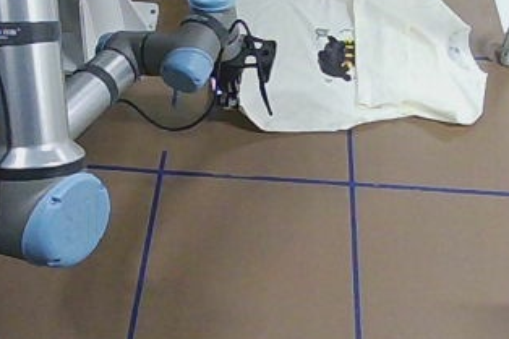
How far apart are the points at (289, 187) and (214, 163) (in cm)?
16.7
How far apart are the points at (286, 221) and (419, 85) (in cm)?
49.3
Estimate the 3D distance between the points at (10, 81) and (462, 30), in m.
1.21
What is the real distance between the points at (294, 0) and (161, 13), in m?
0.35
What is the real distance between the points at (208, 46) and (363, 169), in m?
0.47
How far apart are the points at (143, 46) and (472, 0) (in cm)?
101.0
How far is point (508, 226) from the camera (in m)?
1.18
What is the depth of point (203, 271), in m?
1.12
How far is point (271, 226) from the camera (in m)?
1.18
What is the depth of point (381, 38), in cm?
148.7
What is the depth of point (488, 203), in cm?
120.9
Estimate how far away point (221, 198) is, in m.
1.21
